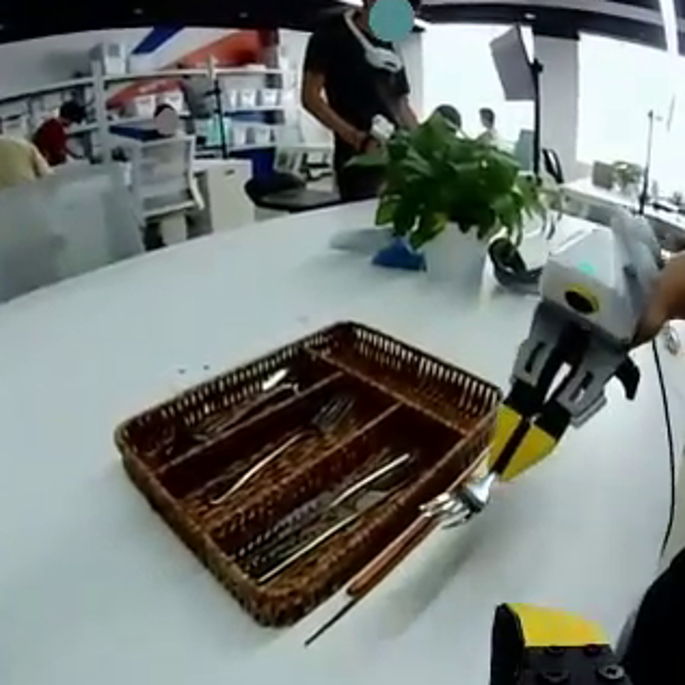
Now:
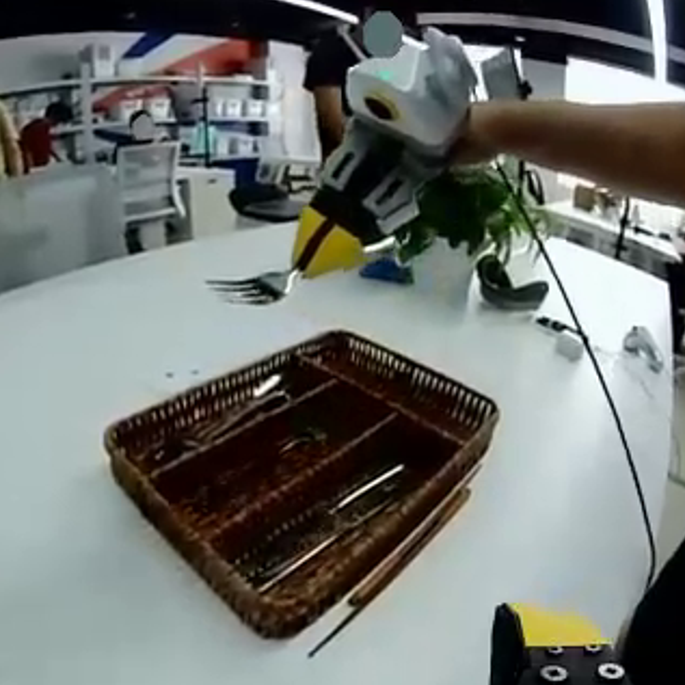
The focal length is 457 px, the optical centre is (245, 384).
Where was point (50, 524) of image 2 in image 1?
[66, 519]
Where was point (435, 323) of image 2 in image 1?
[445, 310]
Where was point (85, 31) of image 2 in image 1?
[94, 29]
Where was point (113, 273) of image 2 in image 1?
[131, 271]
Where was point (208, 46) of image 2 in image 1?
[218, 37]
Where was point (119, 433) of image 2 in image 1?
[131, 431]
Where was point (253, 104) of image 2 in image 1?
[268, 93]
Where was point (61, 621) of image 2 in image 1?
[74, 610]
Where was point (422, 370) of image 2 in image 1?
[428, 359]
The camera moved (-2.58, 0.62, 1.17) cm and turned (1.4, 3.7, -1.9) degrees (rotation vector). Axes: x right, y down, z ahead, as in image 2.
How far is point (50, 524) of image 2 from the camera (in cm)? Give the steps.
In image 1: (66, 519)
Lens distortion: too large to triangulate
Depth ≈ 37.5 cm
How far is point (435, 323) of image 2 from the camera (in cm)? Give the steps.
In image 1: (445, 310)
Lens distortion: too large to triangulate
Depth ≈ 75.8 cm
